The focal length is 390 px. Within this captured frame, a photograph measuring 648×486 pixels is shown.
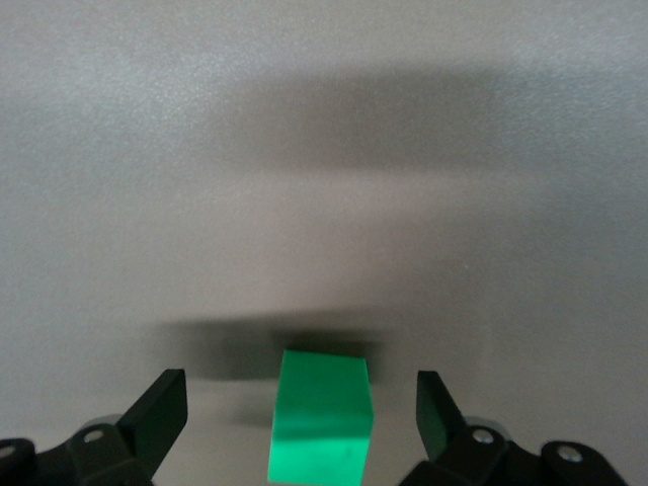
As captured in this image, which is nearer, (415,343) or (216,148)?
(216,148)

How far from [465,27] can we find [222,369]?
0.508 ft

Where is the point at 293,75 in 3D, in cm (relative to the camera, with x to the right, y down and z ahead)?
(-1.1, -5.8, 13.1)

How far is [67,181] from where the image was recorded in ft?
0.46

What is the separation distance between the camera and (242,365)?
0.16m

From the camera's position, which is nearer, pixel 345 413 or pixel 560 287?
pixel 345 413

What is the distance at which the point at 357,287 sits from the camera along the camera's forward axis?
15.2cm

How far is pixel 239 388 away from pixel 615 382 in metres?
0.16

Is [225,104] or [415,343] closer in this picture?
[225,104]

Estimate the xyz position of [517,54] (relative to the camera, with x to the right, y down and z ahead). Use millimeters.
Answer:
(63, -64, 129)

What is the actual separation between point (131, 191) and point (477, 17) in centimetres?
13.3

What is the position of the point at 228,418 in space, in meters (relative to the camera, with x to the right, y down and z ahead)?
(-0.043, 0.074, 0.169)

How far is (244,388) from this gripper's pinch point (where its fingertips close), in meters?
0.03

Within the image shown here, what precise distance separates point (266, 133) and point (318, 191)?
27 mm

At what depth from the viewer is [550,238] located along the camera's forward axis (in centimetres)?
14.6

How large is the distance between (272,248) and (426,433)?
85 mm

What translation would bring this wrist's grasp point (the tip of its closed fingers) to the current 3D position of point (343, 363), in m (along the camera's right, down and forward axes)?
(0.017, -0.017, -0.011)

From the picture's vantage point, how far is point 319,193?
142 millimetres

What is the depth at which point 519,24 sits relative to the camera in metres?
0.13

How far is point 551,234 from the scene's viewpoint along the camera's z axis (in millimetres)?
145

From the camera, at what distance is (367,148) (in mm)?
137

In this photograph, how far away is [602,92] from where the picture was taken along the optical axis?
0.433ft

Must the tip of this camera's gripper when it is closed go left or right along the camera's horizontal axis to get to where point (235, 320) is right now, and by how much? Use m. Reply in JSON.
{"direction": "left", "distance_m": 0.026}

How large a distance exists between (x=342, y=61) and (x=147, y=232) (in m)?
0.09

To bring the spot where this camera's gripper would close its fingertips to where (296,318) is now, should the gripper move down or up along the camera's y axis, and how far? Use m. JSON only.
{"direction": "up", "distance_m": 0.034}
